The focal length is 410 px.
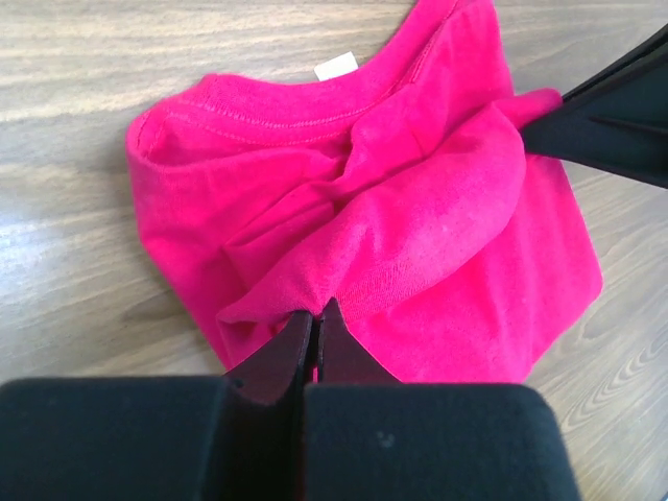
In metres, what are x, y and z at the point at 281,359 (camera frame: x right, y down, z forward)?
(-0.012, 0.023, 0.089)

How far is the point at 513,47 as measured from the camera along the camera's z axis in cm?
27.2

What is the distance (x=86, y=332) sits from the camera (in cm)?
15.7

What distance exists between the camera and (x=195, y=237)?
0.166 metres

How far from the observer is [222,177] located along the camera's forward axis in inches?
6.59

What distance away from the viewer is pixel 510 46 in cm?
27.1

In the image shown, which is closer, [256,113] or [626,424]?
[256,113]

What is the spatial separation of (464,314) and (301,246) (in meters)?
0.108

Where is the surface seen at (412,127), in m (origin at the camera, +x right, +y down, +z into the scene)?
(0.040, -0.067, 0.214)

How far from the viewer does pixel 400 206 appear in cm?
16.4

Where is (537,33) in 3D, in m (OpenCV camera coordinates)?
(0.141, -0.156, 0.284)

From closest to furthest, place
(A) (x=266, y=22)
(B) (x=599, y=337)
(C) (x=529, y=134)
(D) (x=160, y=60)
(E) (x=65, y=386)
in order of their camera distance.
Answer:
1. (E) (x=65, y=386)
2. (D) (x=160, y=60)
3. (A) (x=266, y=22)
4. (C) (x=529, y=134)
5. (B) (x=599, y=337)

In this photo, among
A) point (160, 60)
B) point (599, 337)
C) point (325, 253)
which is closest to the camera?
point (325, 253)

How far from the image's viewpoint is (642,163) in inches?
7.77

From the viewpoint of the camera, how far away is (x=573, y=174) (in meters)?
0.321

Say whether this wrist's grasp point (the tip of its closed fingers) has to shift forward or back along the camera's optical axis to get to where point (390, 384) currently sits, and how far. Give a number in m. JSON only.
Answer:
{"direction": "back", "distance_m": 0.115}

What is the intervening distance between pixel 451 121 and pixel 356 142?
0.214 feet

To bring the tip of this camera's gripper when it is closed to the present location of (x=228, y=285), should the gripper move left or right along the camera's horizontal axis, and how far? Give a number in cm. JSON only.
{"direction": "left", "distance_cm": 4.0}

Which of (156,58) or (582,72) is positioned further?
(582,72)

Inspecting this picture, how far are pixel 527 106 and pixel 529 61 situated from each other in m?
0.089

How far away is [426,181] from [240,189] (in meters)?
0.079

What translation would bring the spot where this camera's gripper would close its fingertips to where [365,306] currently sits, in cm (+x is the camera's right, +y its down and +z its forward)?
(1.7, 0.0, 0.0)

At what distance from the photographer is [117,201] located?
15.9cm

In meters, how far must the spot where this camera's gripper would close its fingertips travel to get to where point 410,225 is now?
0.047

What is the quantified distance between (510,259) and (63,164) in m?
0.212

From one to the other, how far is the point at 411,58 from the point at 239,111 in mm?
102

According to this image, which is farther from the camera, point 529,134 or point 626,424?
point 626,424
